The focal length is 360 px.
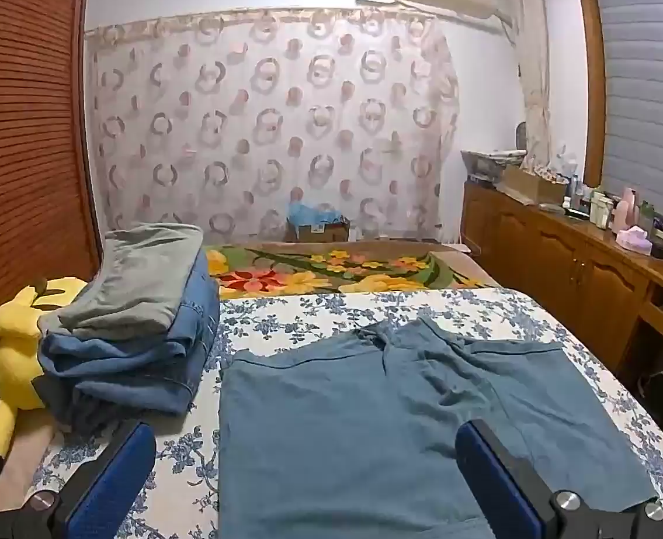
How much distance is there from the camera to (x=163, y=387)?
285 mm

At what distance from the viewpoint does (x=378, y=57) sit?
6.372 ft

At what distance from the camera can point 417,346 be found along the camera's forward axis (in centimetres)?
40.8

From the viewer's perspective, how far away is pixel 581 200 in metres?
1.626

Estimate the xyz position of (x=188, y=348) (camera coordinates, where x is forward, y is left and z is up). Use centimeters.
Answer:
(30.3, 12.9, -6.9)

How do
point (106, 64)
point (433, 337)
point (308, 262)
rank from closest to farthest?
point (433, 337)
point (308, 262)
point (106, 64)

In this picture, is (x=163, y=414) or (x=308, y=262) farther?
(x=308, y=262)

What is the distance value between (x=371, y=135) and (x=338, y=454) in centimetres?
209.5

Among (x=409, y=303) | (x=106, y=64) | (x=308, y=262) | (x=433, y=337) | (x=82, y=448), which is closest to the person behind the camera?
(x=82, y=448)

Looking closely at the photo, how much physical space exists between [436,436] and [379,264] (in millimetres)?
1148

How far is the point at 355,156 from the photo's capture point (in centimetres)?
214.0

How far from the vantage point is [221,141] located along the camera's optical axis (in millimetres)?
1987

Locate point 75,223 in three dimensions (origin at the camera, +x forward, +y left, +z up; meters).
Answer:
(1.003, 0.861, 0.192)

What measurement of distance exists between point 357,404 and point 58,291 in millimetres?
754

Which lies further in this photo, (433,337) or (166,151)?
(166,151)

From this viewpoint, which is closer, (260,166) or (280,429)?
(280,429)

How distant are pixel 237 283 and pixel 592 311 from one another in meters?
1.456

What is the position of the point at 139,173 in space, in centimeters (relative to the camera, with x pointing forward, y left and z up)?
(196.2, 115.7, 63.1)

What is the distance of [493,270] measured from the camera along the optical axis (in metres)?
2.033

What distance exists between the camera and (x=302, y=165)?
2115 mm

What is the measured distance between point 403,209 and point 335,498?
2172 mm

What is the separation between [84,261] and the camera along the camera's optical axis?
1.068 meters

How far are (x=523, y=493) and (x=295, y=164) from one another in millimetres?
2169
